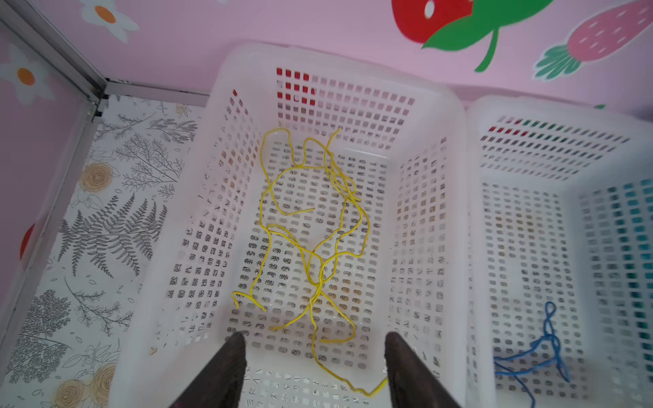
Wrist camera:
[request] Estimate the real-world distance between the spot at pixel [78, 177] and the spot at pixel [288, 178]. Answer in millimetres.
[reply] About 286 millimetres apart.
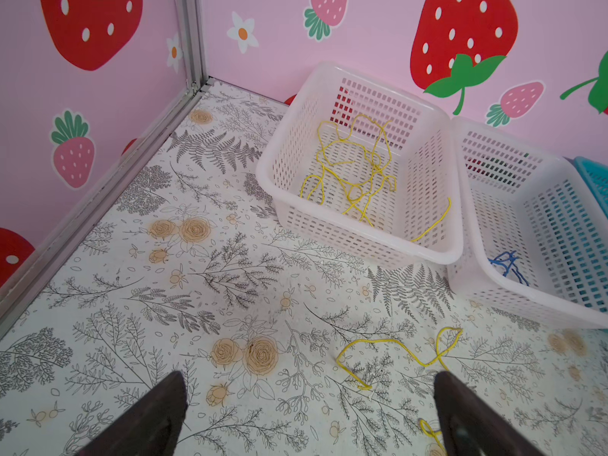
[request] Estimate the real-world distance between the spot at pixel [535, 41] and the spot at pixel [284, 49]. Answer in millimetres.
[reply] About 448 millimetres apart.
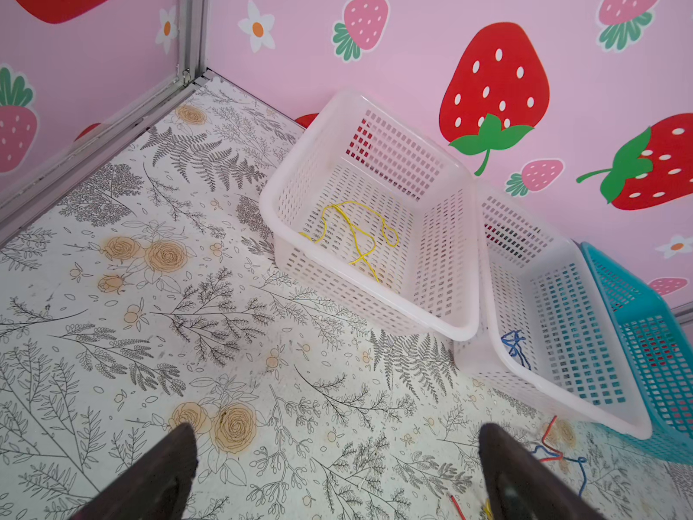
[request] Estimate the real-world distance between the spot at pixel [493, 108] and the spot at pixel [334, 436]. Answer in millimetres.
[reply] About 539 millimetres apart.
